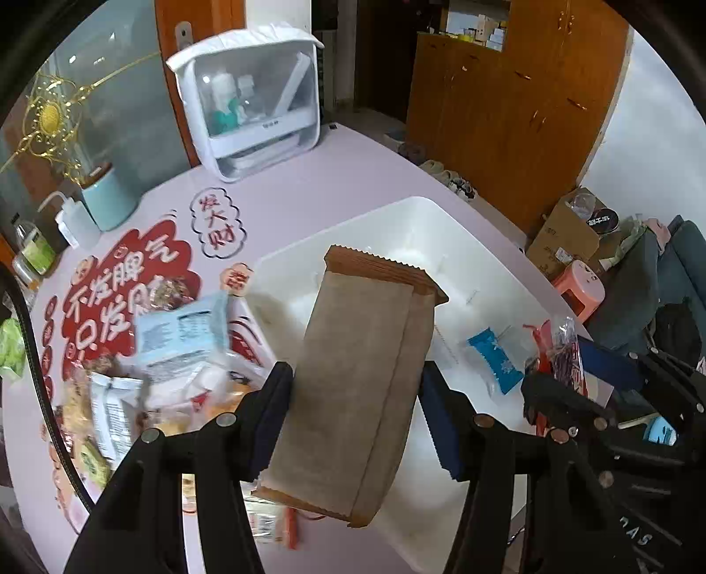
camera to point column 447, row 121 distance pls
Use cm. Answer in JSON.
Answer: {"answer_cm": 153.6}
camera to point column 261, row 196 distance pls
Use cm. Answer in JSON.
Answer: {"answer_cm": 44.8}
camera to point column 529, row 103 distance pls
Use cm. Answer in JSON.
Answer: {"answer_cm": 98.3}
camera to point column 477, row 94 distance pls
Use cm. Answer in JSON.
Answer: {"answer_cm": 121.9}
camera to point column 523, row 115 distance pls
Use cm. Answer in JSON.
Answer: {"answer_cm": 106.3}
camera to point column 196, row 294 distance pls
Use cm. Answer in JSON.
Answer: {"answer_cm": 33.3}
